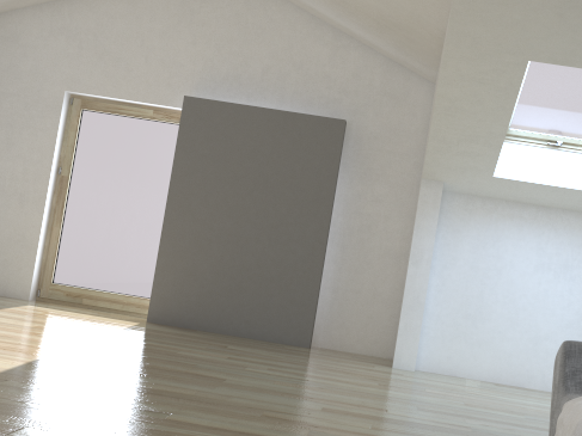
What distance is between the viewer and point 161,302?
1038cm

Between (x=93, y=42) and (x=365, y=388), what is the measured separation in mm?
5282

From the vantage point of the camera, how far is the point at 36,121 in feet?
35.9

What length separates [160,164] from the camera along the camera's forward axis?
36.1 feet

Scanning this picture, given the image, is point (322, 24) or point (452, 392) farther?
point (322, 24)

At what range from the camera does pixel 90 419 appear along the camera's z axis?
4520 millimetres

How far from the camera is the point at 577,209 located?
9.48 m

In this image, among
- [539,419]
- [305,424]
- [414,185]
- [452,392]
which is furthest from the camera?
[414,185]

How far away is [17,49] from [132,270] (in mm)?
2539

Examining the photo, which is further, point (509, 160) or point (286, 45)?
point (286, 45)

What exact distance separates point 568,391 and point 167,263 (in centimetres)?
769

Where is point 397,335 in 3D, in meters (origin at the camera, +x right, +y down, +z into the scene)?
(0.97, 1.06, 9.57)

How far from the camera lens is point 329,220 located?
10.3 meters

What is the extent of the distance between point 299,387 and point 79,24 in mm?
5581

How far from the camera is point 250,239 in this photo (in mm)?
10327

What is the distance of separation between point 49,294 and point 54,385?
580cm

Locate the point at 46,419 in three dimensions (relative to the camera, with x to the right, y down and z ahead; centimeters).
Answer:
(-99, 82, 437)

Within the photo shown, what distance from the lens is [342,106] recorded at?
10.6m

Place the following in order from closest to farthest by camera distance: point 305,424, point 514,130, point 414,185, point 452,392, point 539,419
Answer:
point 305,424, point 539,419, point 452,392, point 514,130, point 414,185

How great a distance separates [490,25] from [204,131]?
391cm

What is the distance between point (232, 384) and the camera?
6.49 m

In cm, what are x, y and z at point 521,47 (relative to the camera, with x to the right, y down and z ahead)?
(163, -121, 740)

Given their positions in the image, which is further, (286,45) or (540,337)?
(286,45)
